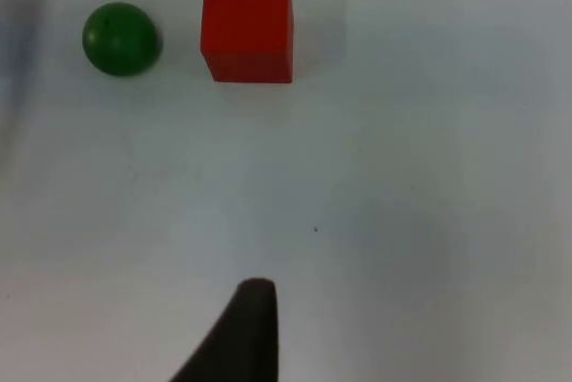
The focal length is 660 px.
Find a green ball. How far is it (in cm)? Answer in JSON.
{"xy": [120, 36], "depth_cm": 38.1}
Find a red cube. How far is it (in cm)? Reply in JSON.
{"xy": [248, 9], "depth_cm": 36.4}
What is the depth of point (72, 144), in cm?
40.1
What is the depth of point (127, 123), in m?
0.403
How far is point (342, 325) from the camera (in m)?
0.362
